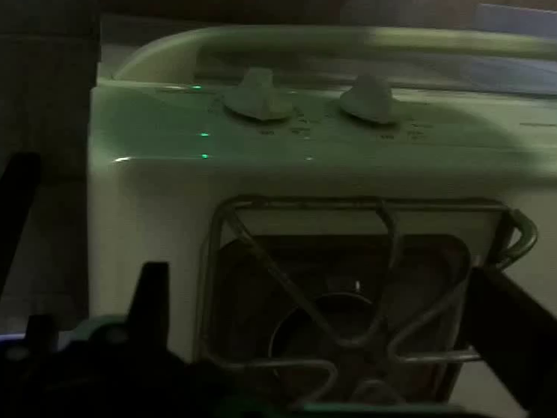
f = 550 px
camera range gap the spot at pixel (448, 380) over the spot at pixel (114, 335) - 0.353 m.
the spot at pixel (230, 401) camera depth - 0.087 m.
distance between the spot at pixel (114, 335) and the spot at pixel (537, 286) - 0.417 m.
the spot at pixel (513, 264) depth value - 0.435 m.
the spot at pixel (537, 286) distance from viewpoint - 0.454 m.
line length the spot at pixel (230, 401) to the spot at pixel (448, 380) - 0.417 m.
